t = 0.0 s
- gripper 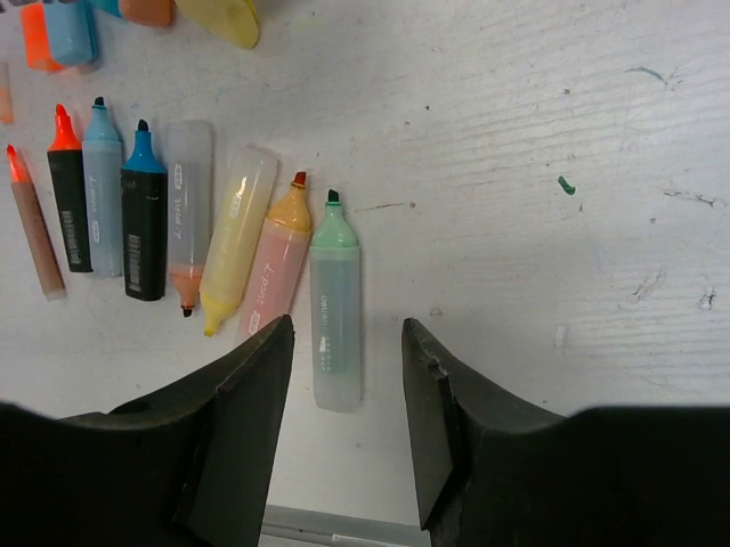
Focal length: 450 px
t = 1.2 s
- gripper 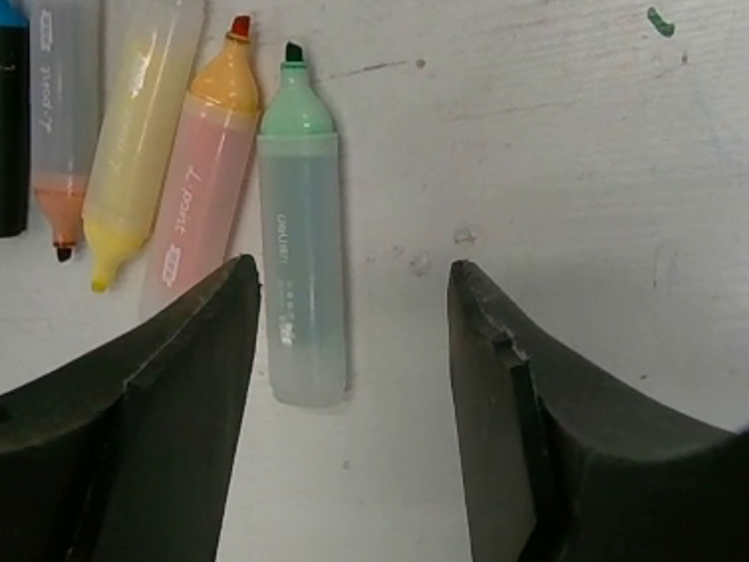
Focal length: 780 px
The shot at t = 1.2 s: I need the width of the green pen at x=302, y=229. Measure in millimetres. Around 23 millimetres.
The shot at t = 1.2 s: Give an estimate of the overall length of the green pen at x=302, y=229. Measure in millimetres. Around 108 millimetres.
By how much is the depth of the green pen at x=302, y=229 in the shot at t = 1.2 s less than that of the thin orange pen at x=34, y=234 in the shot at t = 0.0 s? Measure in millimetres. 67 millimetres.
